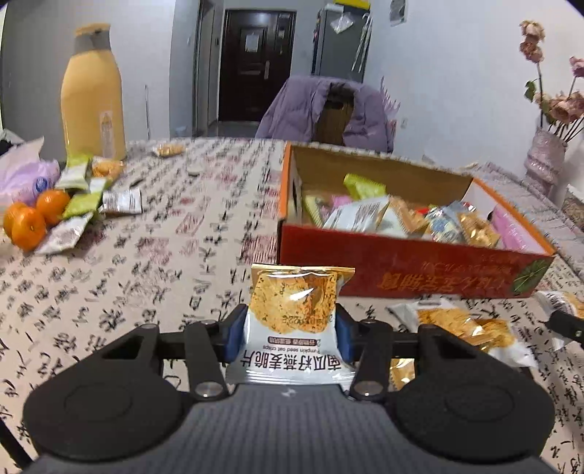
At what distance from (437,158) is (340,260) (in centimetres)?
148.4

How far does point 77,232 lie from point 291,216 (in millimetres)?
235

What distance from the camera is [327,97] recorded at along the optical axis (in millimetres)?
1086

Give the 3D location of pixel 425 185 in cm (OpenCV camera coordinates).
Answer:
(21.9, -9.3, 39.9)

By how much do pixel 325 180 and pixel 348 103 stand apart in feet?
2.91

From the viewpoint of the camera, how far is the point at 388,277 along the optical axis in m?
0.22

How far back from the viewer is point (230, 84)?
154.43 inches

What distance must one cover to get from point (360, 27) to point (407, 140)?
168.3cm

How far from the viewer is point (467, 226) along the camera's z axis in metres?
0.23

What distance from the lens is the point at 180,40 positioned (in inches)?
80.48

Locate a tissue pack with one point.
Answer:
(26,175)

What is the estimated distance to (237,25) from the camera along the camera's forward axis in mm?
3334

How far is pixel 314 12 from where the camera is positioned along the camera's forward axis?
3247 millimetres

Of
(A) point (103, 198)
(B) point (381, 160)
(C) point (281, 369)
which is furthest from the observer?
(B) point (381, 160)

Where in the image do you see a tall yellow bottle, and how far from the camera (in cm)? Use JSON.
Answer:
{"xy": [93, 94], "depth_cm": 34.8}

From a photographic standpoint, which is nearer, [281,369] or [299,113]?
[281,369]

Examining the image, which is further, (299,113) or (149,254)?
(299,113)

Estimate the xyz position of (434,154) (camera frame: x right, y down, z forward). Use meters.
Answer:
(0.846, -0.524, 1.384)

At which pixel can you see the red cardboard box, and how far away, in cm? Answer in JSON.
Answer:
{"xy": [402, 269], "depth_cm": 21.2}

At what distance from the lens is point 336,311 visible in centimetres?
12.9

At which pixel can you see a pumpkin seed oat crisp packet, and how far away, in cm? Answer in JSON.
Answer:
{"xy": [292, 310], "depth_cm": 13.3}
